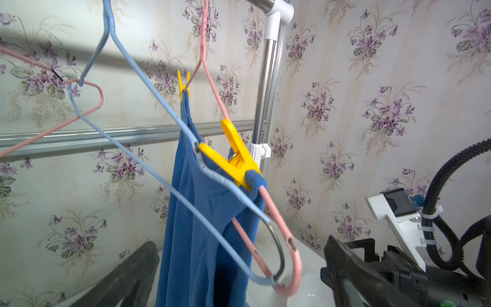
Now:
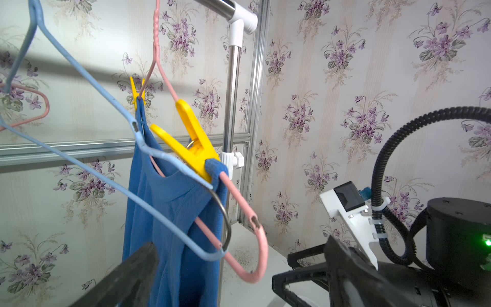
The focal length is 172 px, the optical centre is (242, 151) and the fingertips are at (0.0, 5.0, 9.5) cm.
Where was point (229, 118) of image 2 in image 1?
[260, 112]
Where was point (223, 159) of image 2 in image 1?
[252, 150]
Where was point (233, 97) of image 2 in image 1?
[265, 91]
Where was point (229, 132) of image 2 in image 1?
[258, 126]
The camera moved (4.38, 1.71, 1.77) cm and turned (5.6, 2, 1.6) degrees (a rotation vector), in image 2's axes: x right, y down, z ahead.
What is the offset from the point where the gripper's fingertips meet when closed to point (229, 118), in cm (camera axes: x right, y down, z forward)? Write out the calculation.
Same point in image 1: (260, 112)
Lens distortion: small
Without the rotation = (260, 112) rotated by (-5.6, -2, -1.6) degrees = (253, 129)
Parallax in x = 253 - 229 = 24 px
Pixels from centre = 253 - 242 = 11 px
Depth = (focal length × move right - pixels from centre × move ahead) / parallax = (172 × 4.38 - 11 × 1.77) / 24 = (753.36 - 19.47) / 24 = 733.89 / 24 = 30.6 cm
Right of the camera ≈ -2.4 cm
Down from the camera ≈ -5.5 cm
Offset = (right, down, depth) - fingertips = (-2.4, -5.5, 30.6) - (0.0, 5.0, 9.5) = (-2.4, -10.5, 21.1) cm
Is that point where the fingertips would close? no
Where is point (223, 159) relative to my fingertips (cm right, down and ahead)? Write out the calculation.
Same point in image 1: (252, 150)
Lens distortion: small
Without the rotation = (252, 150) rotated by (-5.6, -2, -1.6) degrees = (246, 167)
Parallax in x = 246 - 223 = 23 px
Pixels from centre = 246 - 242 = 4 px
Depth = (focal length × move right - pixels from centre × move ahead) / parallax = (172 × 4.38 - 4 × 1.77) / 23 = (753.36 - 7.08) / 23 = 746.28 / 23 = 32.4 cm
Right of the camera = (x - centre x) × depth / focal length = (223 - 242) × 32.4 / 172 = -3.6 cm
Down from the camera = (y - centre y) × depth / focal length = (159 - 151) × 32.4 / 172 = 1.5 cm
Offset = (right, down, depth) - fingertips = (-3.6, 1.5, 32.4) - (0.0, 5.0, 9.5) = (-3.6, -3.5, 22.9) cm
Is that point where the fingertips would close? no
